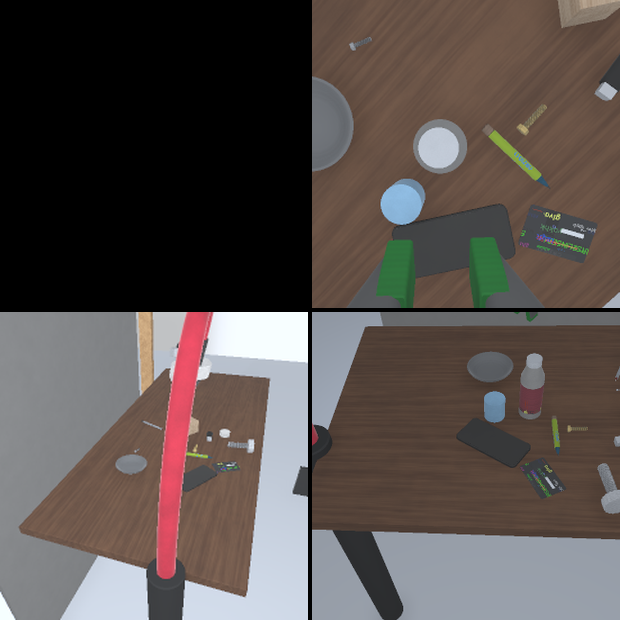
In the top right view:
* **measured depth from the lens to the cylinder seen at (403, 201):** 0.310 meters.
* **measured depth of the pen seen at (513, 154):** 0.353 meters.
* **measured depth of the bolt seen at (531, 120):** 0.355 meters.
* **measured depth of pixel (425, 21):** 0.351 meters.
